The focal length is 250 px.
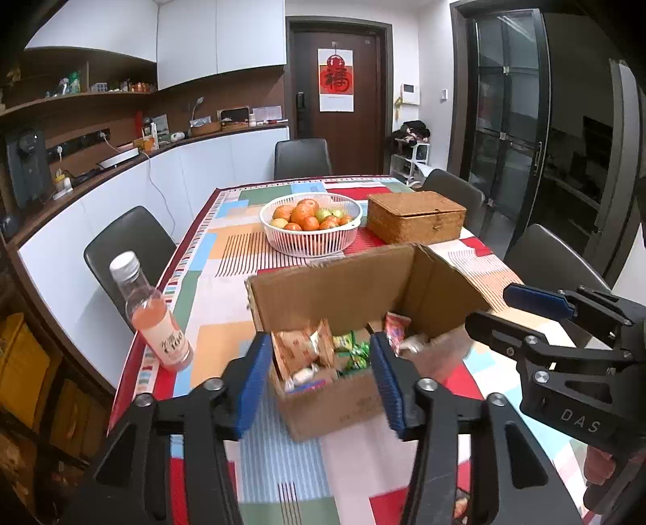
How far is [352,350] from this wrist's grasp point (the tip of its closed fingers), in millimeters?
239

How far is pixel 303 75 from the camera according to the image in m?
1.739

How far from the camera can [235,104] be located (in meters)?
1.658

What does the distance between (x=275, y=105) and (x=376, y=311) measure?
6.820 feet

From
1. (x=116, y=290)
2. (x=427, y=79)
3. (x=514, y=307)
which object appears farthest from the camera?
(x=427, y=79)

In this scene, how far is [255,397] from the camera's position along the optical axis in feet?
0.282

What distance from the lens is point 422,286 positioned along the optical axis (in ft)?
1.100

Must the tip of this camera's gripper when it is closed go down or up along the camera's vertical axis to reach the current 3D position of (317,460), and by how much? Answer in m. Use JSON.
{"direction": "down", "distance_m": 0.184}

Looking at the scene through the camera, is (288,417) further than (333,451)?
No

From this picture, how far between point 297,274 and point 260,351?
0.182 metres

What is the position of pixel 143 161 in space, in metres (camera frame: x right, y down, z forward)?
(-1.032, -0.657, 1.061)

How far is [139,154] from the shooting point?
1.052 meters

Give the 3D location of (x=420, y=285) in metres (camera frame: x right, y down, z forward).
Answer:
(0.145, 0.016, 0.339)

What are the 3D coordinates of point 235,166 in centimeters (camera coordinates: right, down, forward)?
(-66.4, -85.3, 174.2)

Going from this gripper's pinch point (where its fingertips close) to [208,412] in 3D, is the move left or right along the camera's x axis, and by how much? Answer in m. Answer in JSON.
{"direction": "left", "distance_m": 0.035}

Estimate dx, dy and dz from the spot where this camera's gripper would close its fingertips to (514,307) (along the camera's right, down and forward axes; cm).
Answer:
(14.4, -1.1, 1.1)

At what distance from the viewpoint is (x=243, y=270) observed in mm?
535

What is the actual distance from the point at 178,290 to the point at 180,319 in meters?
0.085

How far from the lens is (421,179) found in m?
1.876

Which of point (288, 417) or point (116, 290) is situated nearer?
point (288, 417)

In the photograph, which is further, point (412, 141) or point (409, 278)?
point (412, 141)

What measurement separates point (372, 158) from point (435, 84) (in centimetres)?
105.0

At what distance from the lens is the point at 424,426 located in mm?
62

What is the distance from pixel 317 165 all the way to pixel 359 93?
1.131m

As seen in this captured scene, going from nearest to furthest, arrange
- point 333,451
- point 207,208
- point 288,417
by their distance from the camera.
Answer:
point 288,417 → point 333,451 → point 207,208

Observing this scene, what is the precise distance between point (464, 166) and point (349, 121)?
1.167 metres

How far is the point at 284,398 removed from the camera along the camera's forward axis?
0.159 meters
